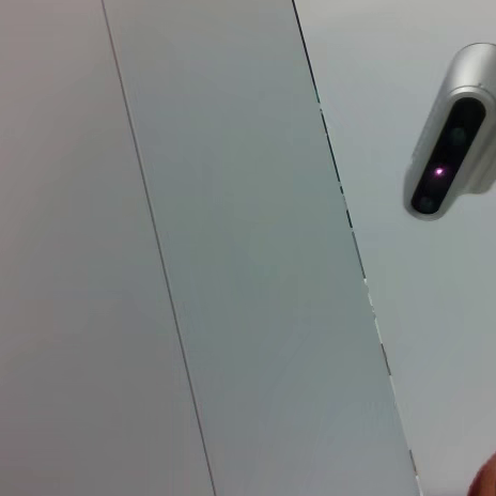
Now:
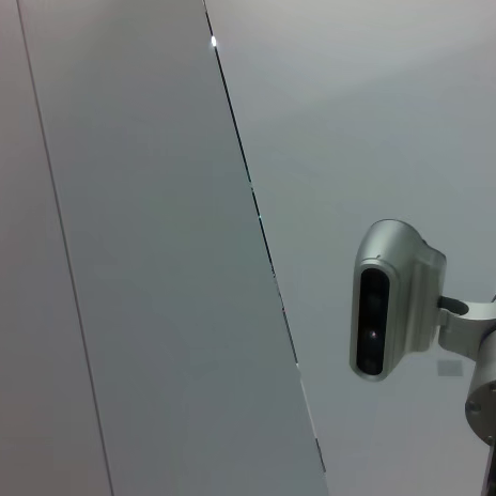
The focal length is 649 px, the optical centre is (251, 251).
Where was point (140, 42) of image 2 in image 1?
out of view
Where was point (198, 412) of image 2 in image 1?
[267, 312]
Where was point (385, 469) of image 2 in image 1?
[451, 373]
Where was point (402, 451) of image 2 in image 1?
[469, 356]
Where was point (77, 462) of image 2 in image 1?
[157, 353]
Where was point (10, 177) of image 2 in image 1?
[81, 78]
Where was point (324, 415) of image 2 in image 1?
[390, 321]
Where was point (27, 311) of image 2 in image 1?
[104, 210]
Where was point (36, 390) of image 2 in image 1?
[117, 285]
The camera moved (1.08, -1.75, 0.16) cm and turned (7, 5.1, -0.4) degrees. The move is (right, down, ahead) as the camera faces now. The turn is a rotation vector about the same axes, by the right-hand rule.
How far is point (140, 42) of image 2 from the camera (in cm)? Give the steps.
Same point in image 1: out of view, so can't triangulate
Depth by eye: about 80.1 cm
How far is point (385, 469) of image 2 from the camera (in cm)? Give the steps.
Same point in image 1: (451, 373)
Lens distortion: small
With the camera's turn undone = (451, 373) rotated by (-7, -5.1, 0.4) degrees = (393, 455)
Parallax in y = 455 - 469 = -14 px
Pixels from centre = 455 - 251 = 204 px
Depth = (focal length * move down - pixels from centre * move ahead) / parallax = (649 * (-1.75) - 204 * 0.16) / (-14) = (-1135.75 - 32.64) / (-14) = -1168.39 / (-14) = 83.5 cm
